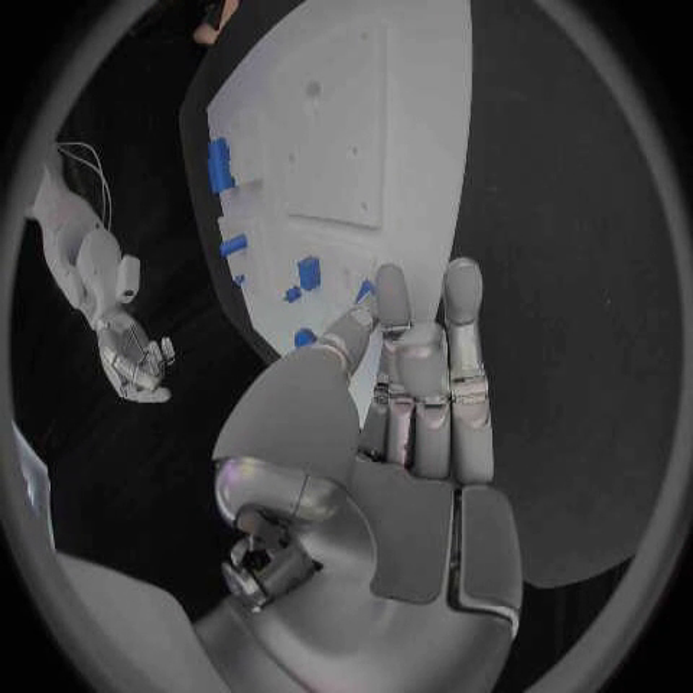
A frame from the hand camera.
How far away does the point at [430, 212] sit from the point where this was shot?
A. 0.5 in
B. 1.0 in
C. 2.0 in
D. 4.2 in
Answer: D
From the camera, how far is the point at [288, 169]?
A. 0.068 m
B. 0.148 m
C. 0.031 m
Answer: B
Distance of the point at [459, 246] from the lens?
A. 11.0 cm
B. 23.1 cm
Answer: A
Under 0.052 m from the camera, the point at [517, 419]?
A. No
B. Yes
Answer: A
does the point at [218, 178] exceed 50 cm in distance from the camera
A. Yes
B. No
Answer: B
